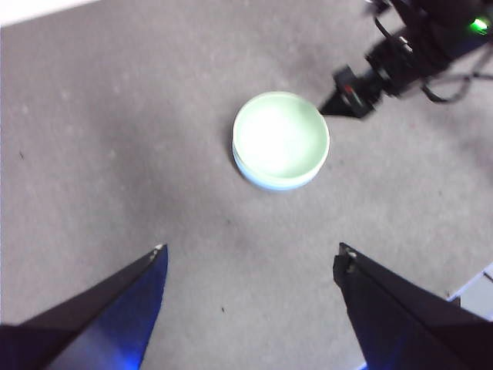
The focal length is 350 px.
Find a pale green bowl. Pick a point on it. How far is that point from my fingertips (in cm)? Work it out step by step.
Where the fingertips would meet: at (251, 256), depth ≈ 13.3 cm
Pale green bowl: at (281, 140), depth ≈ 56.1 cm
Ahead = object depth - fingertip depth = 56.1 - 13.3 = 42.8 cm
Right of the fingertips ≈ 4.7 cm
Down from the fingertips ≈ -9.9 cm
Straight-line distance = sqrt(ahead^2 + right^2 + down^2) = sqrt(42.8^2 + 4.7^2 + (-9.9)^2) = 44.2 cm
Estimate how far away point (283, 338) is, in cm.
45.5
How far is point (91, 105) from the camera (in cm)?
58.4
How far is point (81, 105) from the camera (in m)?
0.581
